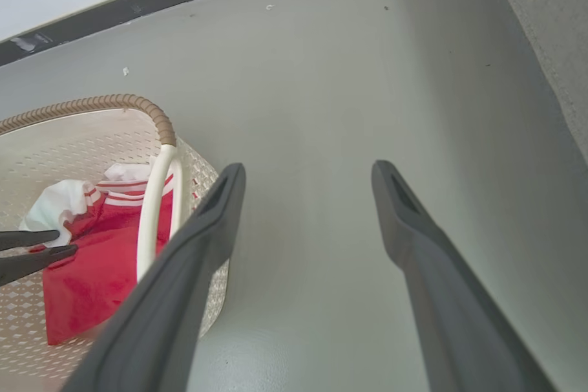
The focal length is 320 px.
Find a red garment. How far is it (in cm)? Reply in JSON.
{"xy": [91, 279], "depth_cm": 30.4}
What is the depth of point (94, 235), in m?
0.328
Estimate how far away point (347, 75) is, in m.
0.390
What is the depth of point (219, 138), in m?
0.408
